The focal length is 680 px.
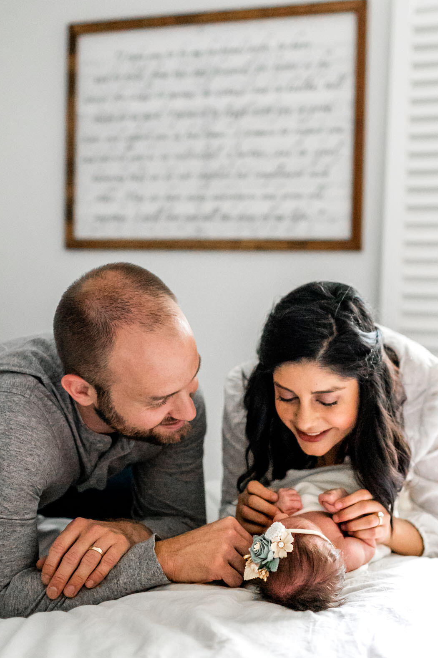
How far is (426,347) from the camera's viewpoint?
216 centimetres

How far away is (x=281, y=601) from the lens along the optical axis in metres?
1.14

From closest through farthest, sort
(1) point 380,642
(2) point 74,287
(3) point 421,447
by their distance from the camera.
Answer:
(1) point 380,642
(2) point 74,287
(3) point 421,447

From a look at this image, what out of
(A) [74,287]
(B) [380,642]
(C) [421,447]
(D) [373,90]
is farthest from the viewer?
(D) [373,90]

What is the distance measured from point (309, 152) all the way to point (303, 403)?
1.22 m

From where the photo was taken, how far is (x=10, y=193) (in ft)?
8.74

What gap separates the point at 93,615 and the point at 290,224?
5.14 ft

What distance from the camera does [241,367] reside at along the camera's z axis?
5.78 feet

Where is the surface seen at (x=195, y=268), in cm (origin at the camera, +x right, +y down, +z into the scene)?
(-8, -21, 244)

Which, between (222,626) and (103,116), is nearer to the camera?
(222,626)

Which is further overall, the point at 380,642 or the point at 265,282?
the point at 265,282

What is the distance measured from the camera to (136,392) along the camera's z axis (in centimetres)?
126

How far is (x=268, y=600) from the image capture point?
116cm

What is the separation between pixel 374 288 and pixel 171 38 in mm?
1135

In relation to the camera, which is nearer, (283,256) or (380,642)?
(380,642)

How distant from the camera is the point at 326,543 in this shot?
1.22 metres

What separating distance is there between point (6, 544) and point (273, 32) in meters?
1.89

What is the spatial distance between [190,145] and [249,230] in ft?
1.24

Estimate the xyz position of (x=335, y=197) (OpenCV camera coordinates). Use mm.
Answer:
(386, -435, 2281)

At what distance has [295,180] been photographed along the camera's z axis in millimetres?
2322

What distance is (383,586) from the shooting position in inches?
46.0

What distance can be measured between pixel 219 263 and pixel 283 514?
1218 mm

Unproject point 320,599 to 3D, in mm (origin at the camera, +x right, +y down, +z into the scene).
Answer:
(168, 450, 1118)
